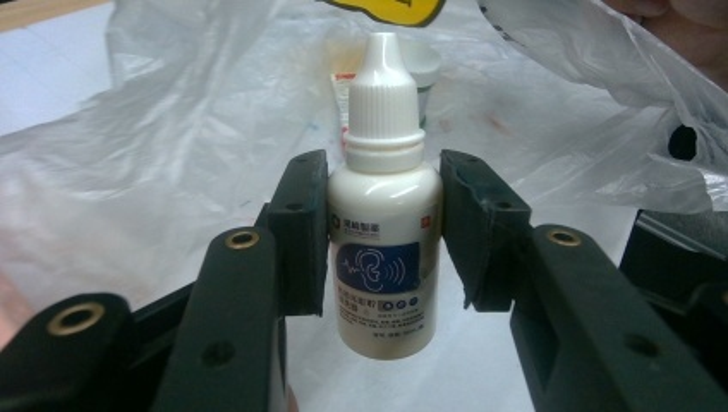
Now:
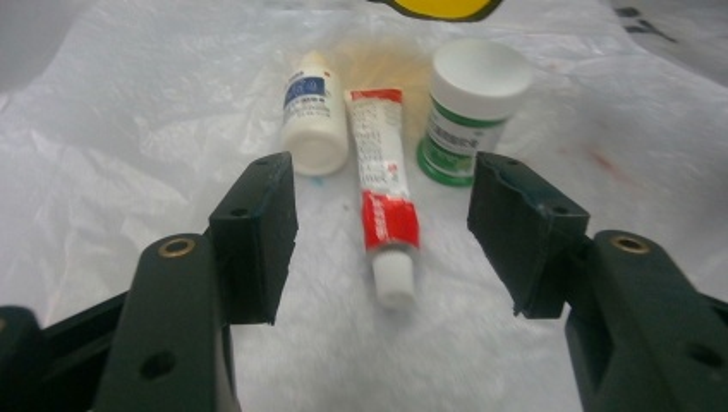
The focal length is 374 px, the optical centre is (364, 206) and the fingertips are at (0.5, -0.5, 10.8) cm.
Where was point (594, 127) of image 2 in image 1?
[494, 104]
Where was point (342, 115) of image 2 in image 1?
[329, 89]
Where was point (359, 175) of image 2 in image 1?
[339, 125]
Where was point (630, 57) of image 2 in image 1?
[525, 61]
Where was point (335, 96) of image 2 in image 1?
[326, 78]
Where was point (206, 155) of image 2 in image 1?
[251, 112]
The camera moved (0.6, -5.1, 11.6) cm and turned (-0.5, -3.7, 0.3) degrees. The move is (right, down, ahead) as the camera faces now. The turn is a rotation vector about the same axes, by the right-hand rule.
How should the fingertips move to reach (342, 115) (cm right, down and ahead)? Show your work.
Match in image 1: (329, 89)
Lens distortion: small
Without the rotation = (329, 89) rotated by (0.5, 3.7, -0.3) degrees = (353, 86)
Disparity in y = 86 − 115 = -29 px
Pixels from centre = 86 − 206 = -120 px
Depth = (focal length × move down − pixels from centre × move ahead) / disparity = (374 × (-5.1) − (-120) × 11.6) / (-29) = (-1907.4 − (-1392)) / (-29) = -515.4 / (-29) = 17.8 cm
Right of the camera = (x − centre x) × depth / focal length = (342 − 364) × 17.8 / 374 = -1.0 cm
Down from the camera = (y − centre y) × depth / focal length = (115 − 206) × 17.8 / 374 = -4.3 cm
From the fingertips = (right, down, depth) − fingertips = (-1.0, -4.3, 17.8) − (0.5, -0.5, 10.8) = (-1.5, -3.8, 7.0) cm
Between the fingers? no
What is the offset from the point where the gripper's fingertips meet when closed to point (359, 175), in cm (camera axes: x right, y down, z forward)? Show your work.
Match in image 1: (339, 125)
Lens distortion: small
Without the rotation = (339, 125) rotated by (0.5, 3.7, -0.3) degrees = (363, 122)
Disparity in y = 122 − 175 = -53 px
Pixels from centre = 122 − 206 = -84 px
Depth = (focal length × move down − pixels from centre × move ahead) / disparity = (374 × (-5.1) − (-84) × 11.6) / (-53) = (-1907.4 − (-974.4)) / (-53) = -933 / (-53) = 17.6 cm
Right of the camera = (x − centre x) × depth / focal length = (359 − 364) × 17.6 / 374 = -0.2 cm
Down from the camera = (y − centre y) × depth / focal length = (175 − 206) × 17.6 / 374 = -1.5 cm
From the fingertips = (right, down, depth) − fingertips = (-0.2, -1.5, 17.6) − (0.5, -0.5, 10.8) = (-0.7, -1.0, 6.8) cm
Between the fingers? no
